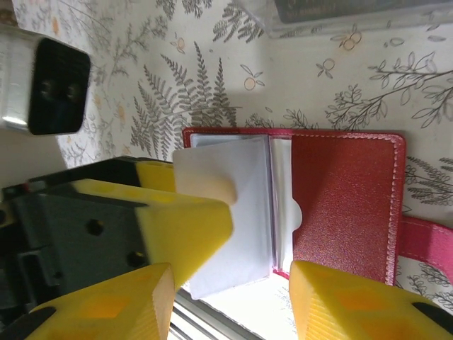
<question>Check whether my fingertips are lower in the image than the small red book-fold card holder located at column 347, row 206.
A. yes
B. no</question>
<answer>A</answer>
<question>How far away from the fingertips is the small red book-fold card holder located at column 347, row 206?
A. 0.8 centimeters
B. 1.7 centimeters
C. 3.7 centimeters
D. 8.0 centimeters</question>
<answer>D</answer>
